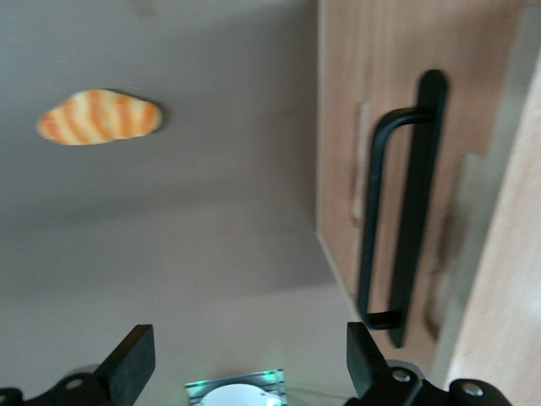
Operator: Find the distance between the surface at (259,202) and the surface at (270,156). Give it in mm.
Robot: roughly 73 mm
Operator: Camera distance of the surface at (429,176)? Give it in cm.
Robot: roughly 19.2 cm
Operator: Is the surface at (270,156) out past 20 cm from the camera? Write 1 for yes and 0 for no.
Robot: 1
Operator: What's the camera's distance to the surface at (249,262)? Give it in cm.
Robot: roughly 53.6 cm
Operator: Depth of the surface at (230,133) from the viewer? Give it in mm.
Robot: roughly 441 mm
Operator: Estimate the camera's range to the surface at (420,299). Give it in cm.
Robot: roughly 22.2 cm
